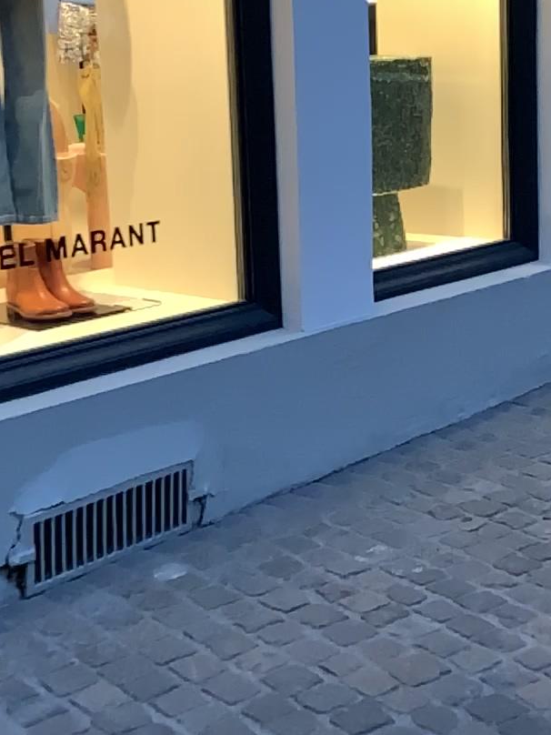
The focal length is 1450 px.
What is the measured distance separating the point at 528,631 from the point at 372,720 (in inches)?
19.2

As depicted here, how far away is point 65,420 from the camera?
3335 mm

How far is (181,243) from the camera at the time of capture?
4167 mm

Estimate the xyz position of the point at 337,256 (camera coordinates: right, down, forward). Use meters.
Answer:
(0.17, -0.30, 3.93)

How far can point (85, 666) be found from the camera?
292 cm

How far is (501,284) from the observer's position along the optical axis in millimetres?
4587

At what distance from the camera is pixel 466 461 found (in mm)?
4046

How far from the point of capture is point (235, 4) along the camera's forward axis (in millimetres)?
3808

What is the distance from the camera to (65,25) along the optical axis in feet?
13.1

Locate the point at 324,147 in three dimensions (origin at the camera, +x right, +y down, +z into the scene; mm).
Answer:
(129, -586, 3837)

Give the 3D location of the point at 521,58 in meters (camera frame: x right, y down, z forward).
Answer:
(0.81, -1.01, 4.67)

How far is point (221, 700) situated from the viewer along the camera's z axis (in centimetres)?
277

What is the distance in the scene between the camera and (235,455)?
3.75m
